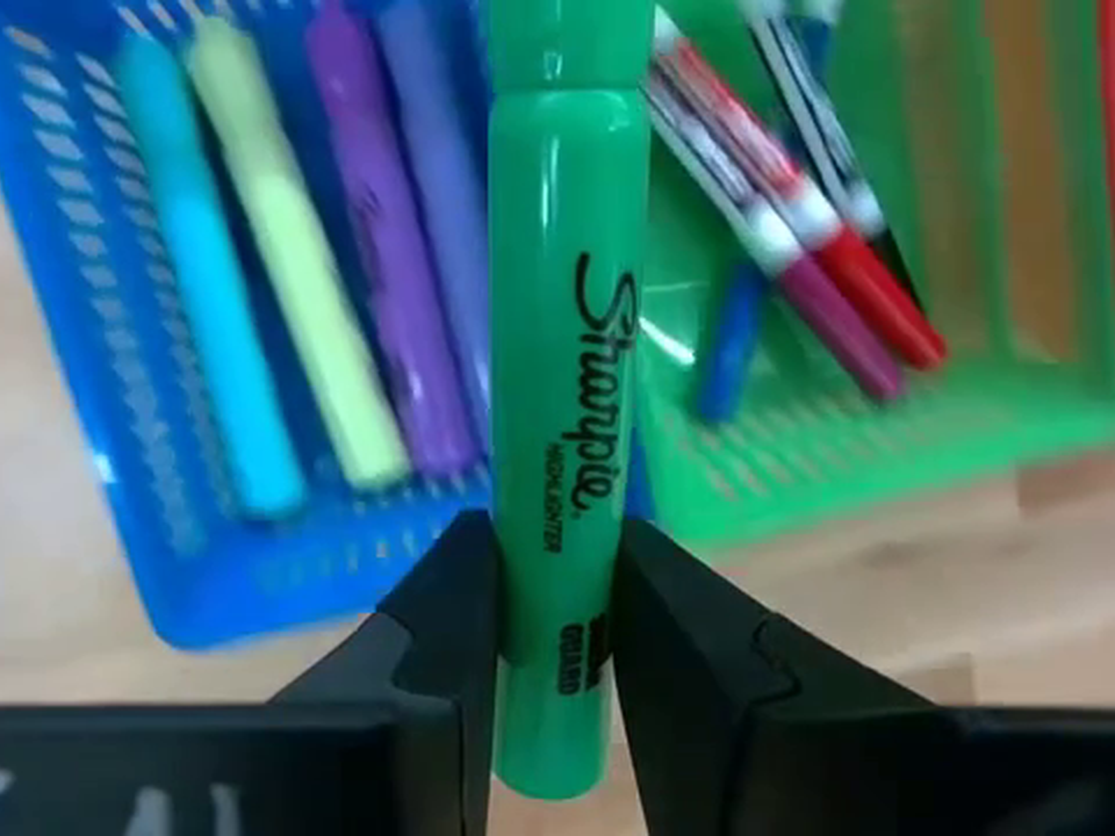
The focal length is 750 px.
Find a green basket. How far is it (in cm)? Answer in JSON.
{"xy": [965, 77], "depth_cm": 18.4}
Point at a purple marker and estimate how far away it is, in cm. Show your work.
Location: (340, 47)
Opposite edges: (359, 245), (418, 230)
Size in pixels = sqrt((418 - 359)^2 + (245 - 230)^2) = 61 px
Actual size: about 1.5 cm
Distance from the camera = focal length * actual size / size in pixels = 750 * 1.5 / 61 = 18.4 cm
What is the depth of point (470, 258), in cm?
19.0
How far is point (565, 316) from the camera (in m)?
0.08
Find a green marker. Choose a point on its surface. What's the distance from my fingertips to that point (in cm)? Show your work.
Where the fingertips would meet: at (563, 556), depth: about 11.0 cm
Green marker: at (567, 47), depth: about 6.9 cm
Ahead = object depth - fingertip depth = 6.9 - 11.0 = -4.1 cm
Right of the fingertips: about -0.3 cm
Down from the fingertips: about -5.4 cm
Distance = sqrt(ahead^2 + right^2 + down^2) = sqrt((-4.1)^2 + (-0.3)^2 + (-5.4)^2) = 6.8 cm
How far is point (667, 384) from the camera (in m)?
0.21
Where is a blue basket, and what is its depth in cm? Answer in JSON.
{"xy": [238, 579], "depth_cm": 17.9}
